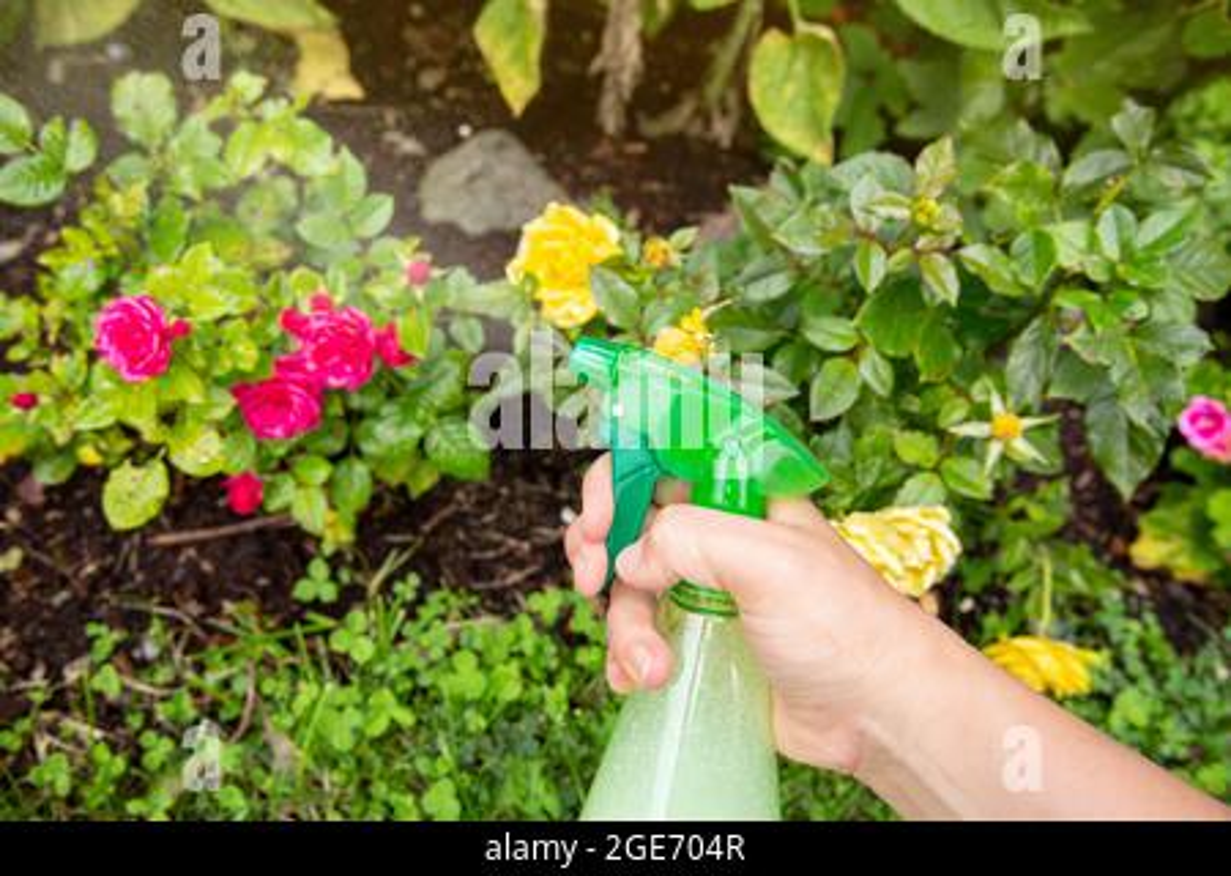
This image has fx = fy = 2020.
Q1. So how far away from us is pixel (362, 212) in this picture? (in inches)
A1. 44 inches or so.

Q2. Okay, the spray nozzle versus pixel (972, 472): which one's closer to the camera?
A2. Looks like the spray nozzle.

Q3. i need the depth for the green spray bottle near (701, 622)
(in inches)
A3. Looks like 34 inches.

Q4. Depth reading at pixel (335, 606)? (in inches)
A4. 49 inches or so.

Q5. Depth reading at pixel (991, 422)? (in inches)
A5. Around 42 inches.

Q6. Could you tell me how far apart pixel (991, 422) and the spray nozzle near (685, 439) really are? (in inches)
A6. Around 12 inches, point to point.

